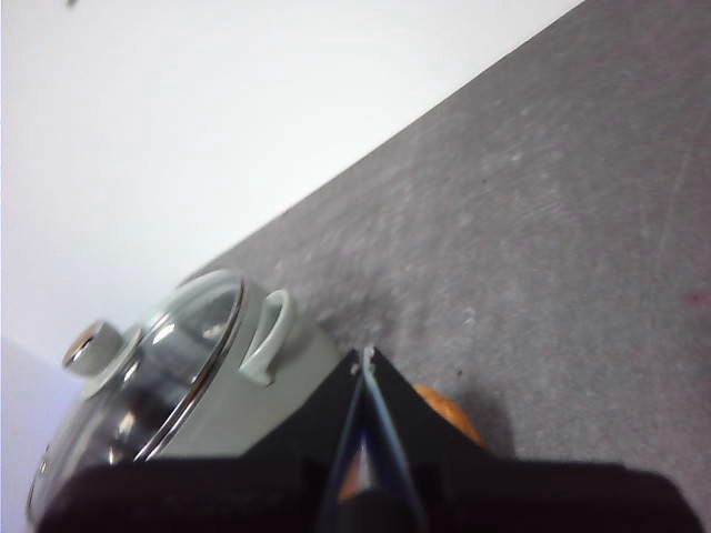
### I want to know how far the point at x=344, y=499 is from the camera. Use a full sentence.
Looking through the camera, the point at x=344, y=499 is about 95 mm away.

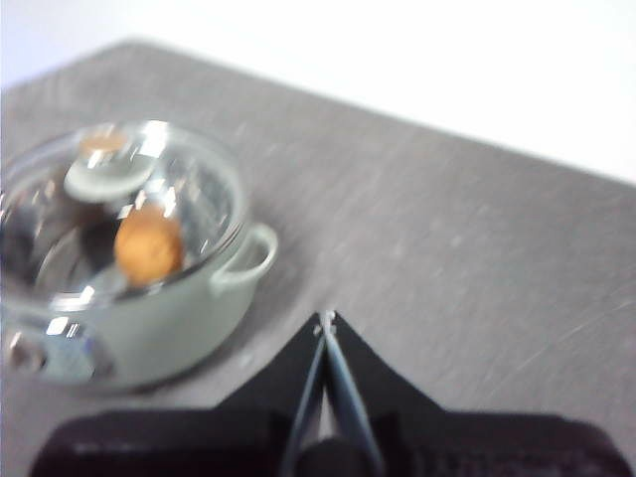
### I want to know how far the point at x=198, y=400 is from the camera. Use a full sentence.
Looking through the camera, the point at x=198, y=400 is about 419 mm away.

